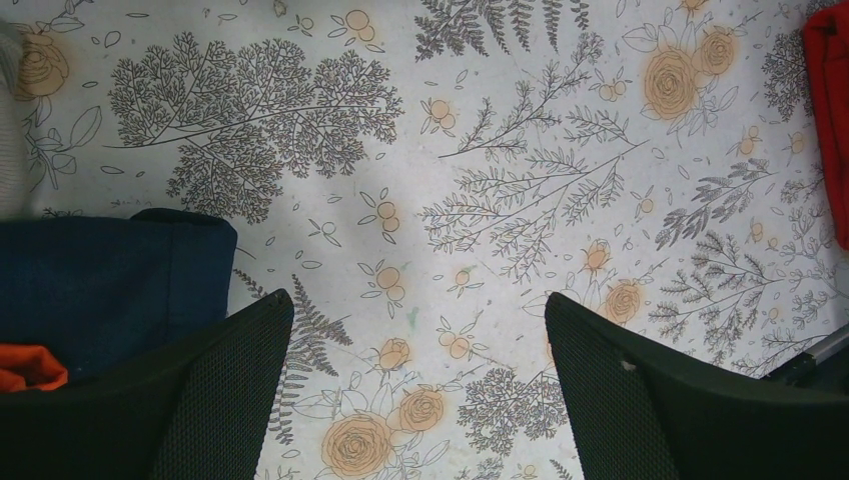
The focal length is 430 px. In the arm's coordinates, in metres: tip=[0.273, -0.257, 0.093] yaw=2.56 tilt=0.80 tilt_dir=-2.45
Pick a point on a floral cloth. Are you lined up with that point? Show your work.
Floral cloth: pixel (461, 157)
Spot straight below the gripper: (375, 261)
Offset right in the image ≈ 0.048 m
Offset up in the image ≈ 0.057 m
Image right, in the arm's axes = (cos(yaw), sin(yaw)) = (cos(2.56), sin(2.56)) = (-0.836, 0.549)
Image up, in the arm's axes = (-sin(yaw), cos(yaw)) = (-0.549, -0.836)
Move = offset right · image right + offset up · image up = 0.048 · (-0.836, 0.549) + 0.057 · (-0.549, -0.836) = (-0.071, -0.021) m
New position = tip + move = (0.273, -0.257) + (-0.071, -0.021) = (0.202, -0.278) m
Distance to move = √((-0.071)² + (-0.021)²) = 0.074 m
Lined up (within 0.02 m)? 0.074 ≥ 0.02, so no
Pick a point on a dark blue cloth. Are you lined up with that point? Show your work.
Dark blue cloth: pixel (116, 284)
Spot straight below the gripper: (375, 261)
Offset right in the image ≈ -0.113 m
Offset up in the image ≈ -0.001 m
Image right, in the arm's axes = (cos(yaw), sin(yaw)) = (cos(2.56), sin(2.56)) = (-0.836, 0.549)
Image up, in the arm's axes = (-sin(yaw), cos(yaw)) = (-0.549, -0.836)
Move = offset right · image right + offset up · image up = -0.113 · (-0.836, 0.549) + (-0.001) · (-0.549, -0.836) = (0.095, -0.061) m
New position = tip + move = (0.273, -0.257) + (0.095, -0.061) = (0.368, -0.318) m
Distance to move = √(0.095² + (-0.061)²) = 0.113 m
Lined up (within 0.02 m)? 0.113 ≥ 0.02, so no
